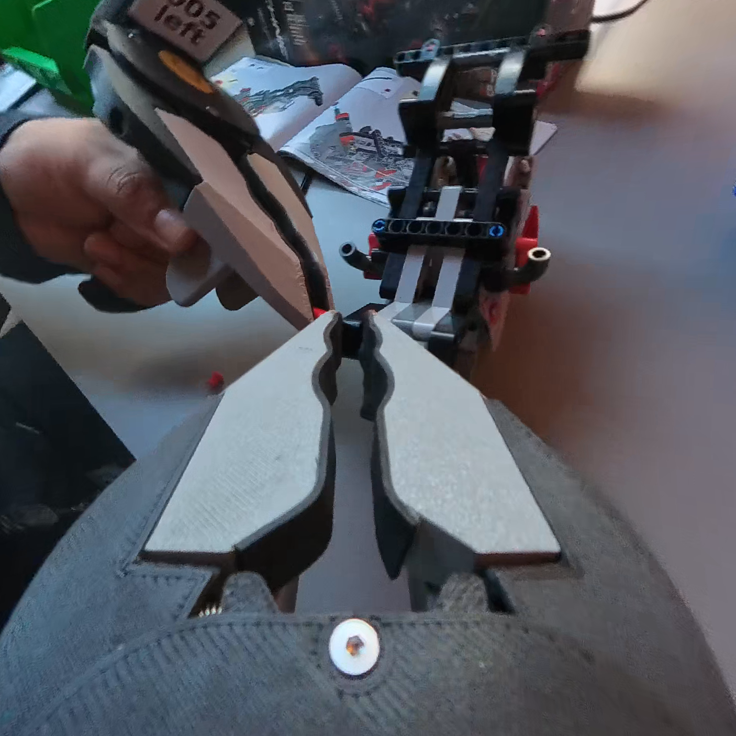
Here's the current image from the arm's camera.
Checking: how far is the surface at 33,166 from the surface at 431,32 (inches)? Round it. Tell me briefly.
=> The distance is about 12 in.
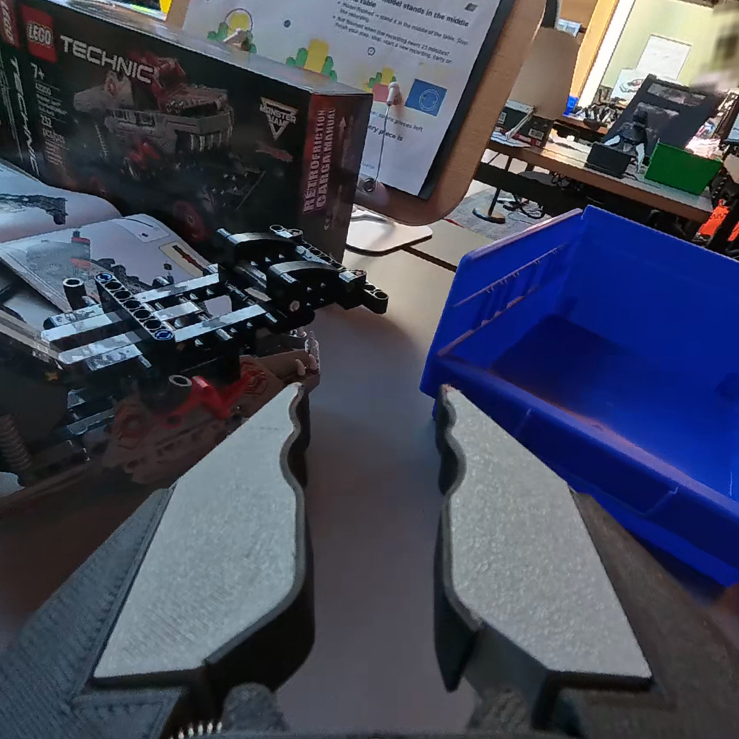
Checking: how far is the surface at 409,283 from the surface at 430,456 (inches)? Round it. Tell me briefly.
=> The distance is about 10 in.
